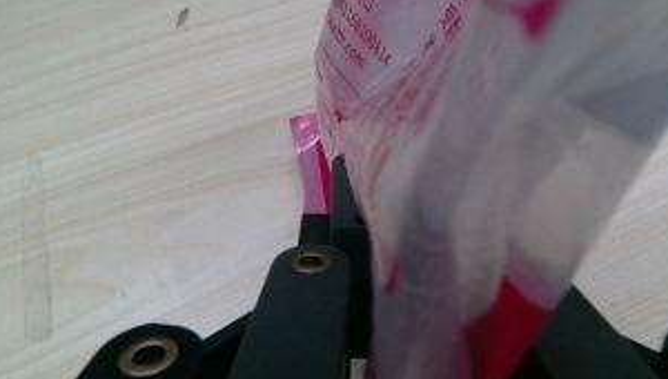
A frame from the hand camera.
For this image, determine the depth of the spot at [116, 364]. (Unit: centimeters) I'd estimate 6.0 centimeters.
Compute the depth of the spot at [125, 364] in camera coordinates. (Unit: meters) Approximately 0.060 meters.
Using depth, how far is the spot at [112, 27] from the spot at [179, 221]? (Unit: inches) They're about 5.4 inches apart.
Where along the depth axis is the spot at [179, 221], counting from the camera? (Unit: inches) Depth: 7.5 inches.
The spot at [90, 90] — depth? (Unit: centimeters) Depth: 23.8 centimeters.
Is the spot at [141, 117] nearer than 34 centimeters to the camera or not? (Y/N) Y.
